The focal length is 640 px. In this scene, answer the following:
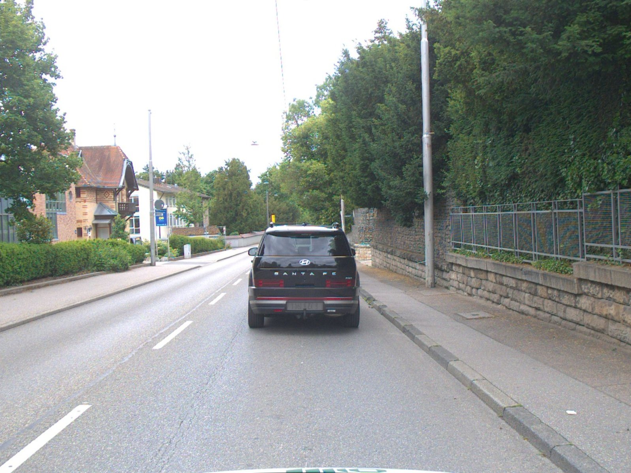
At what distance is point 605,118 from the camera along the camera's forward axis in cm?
790

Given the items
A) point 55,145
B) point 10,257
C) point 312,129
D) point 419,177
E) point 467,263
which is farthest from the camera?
point 312,129

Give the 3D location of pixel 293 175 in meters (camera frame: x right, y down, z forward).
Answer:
(-1.78, -4.66, 51.18)

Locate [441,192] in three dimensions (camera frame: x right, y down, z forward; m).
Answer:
(2.99, -1.01, 15.22)

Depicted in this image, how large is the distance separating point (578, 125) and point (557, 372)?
3.54m

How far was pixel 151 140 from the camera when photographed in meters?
38.2

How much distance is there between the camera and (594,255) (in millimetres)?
8486

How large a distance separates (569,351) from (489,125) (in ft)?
20.5

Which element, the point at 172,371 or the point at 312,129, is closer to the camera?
the point at 172,371

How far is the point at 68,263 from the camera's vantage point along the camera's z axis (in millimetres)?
25278

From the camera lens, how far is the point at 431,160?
16534 mm

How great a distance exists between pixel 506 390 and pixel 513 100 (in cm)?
556

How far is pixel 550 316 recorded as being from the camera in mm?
9810

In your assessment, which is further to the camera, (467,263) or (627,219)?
(467,263)

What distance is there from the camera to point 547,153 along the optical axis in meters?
9.60

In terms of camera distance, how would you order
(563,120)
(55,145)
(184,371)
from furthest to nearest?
1. (55,145)
2. (563,120)
3. (184,371)

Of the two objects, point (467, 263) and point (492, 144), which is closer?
point (492, 144)

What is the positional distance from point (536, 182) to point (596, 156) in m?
2.00

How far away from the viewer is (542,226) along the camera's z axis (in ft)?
34.0

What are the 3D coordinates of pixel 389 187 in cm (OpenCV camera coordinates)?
(204, -130, 1771)

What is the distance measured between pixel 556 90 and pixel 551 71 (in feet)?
3.54

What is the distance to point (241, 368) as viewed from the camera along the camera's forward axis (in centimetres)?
762

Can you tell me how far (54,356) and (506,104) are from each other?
773cm
